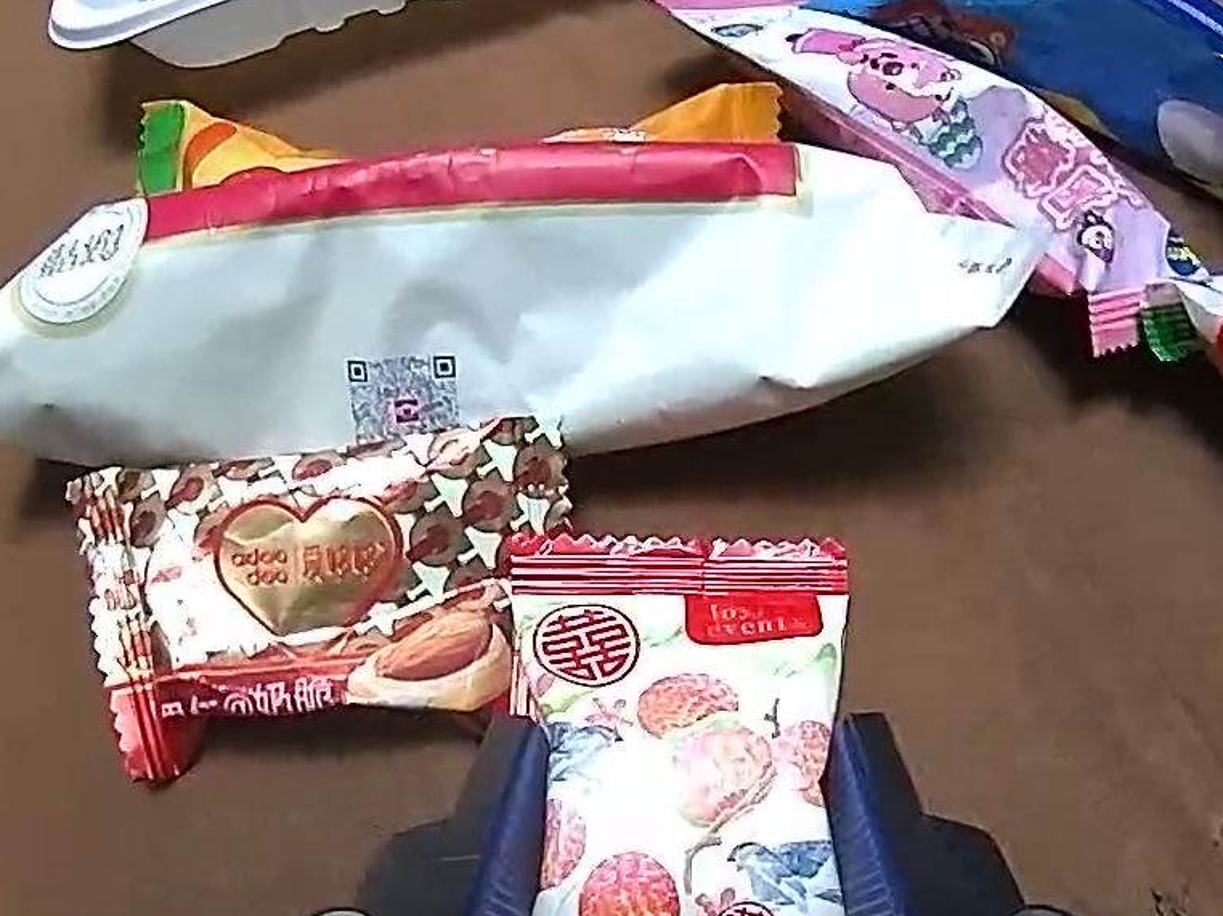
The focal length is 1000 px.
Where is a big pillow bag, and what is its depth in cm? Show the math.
Pixel: (461, 305)
Opposite edges: (471, 148), (479, 421)
Size in the image = √((479 - 471)² + (421 - 148)²) = 273 px
True size ≈ 4.0 cm
Depth = focal length × true size / size in the image = 1000 × 4.0 / 273 = 14.7 cm
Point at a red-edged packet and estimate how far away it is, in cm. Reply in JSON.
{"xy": [686, 802], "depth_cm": 11.3}
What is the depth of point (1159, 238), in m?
0.159
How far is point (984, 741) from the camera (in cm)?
14.2
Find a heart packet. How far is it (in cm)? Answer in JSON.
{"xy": [300, 594], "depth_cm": 13.4}
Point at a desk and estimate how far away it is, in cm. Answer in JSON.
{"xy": [1119, 722], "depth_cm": 14.4}
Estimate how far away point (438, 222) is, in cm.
13.4
